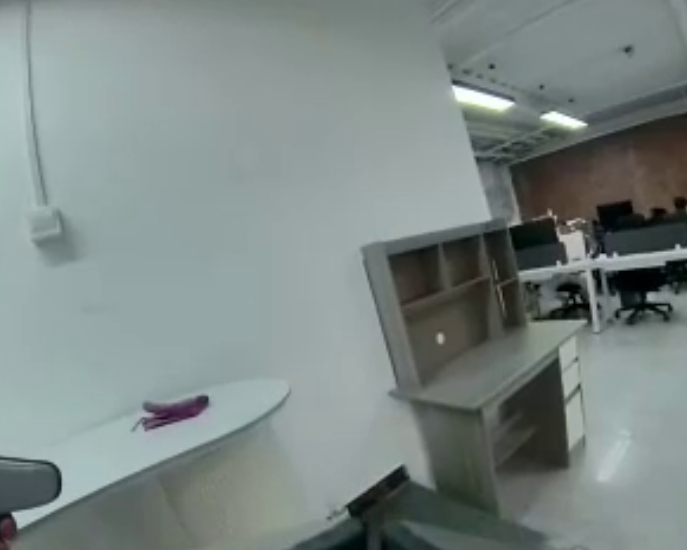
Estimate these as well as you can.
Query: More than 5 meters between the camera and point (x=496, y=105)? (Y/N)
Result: N.
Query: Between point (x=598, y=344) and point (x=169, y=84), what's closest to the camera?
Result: point (x=169, y=84)
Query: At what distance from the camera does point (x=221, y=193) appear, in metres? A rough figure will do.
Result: 1.2
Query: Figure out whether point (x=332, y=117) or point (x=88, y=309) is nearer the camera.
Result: point (x=88, y=309)
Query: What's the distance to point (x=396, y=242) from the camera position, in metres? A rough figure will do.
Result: 1.4
